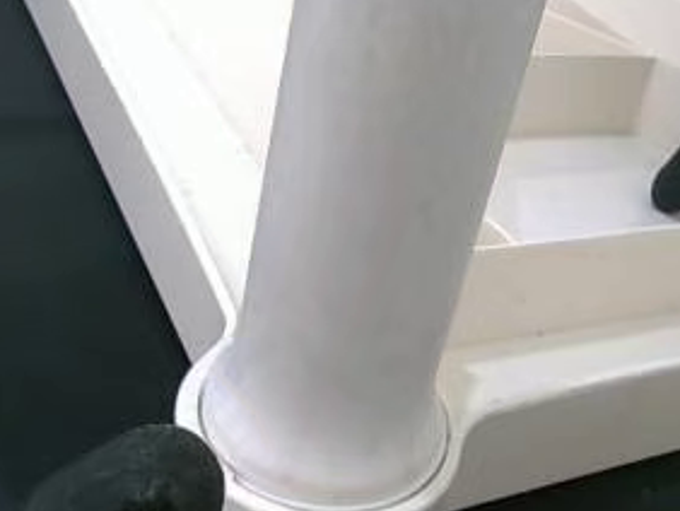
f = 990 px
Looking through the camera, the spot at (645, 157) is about 40.8 cm away.
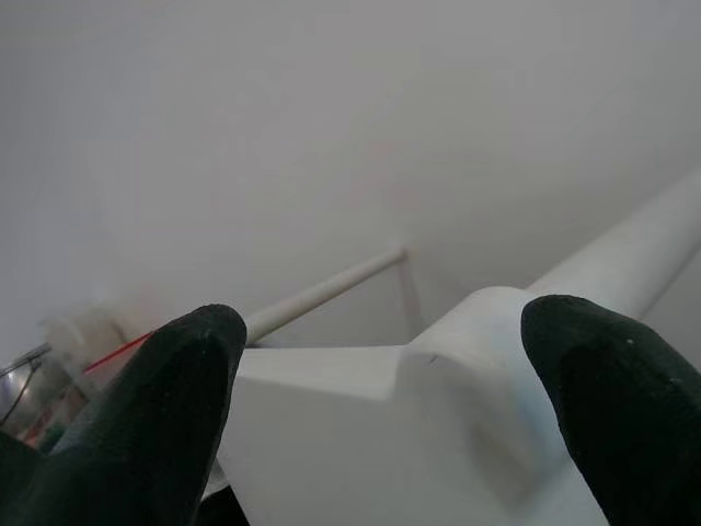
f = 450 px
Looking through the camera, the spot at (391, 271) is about 80.6 cm away.
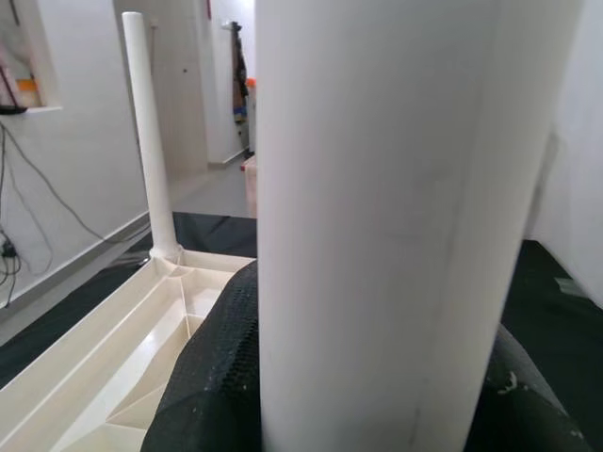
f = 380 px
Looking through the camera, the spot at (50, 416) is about 38.2 cm away.
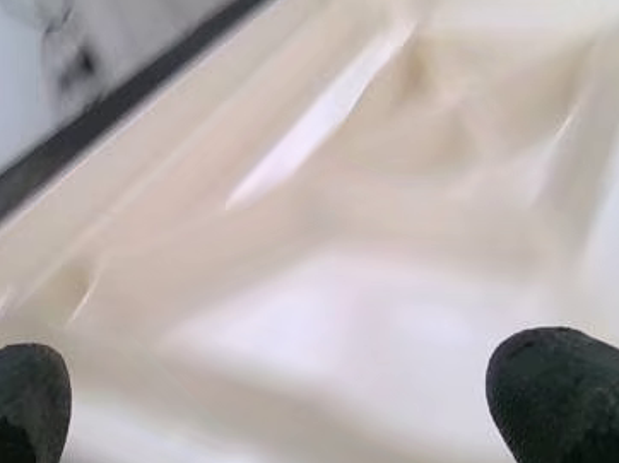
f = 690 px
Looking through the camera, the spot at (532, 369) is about 9.2 cm away.
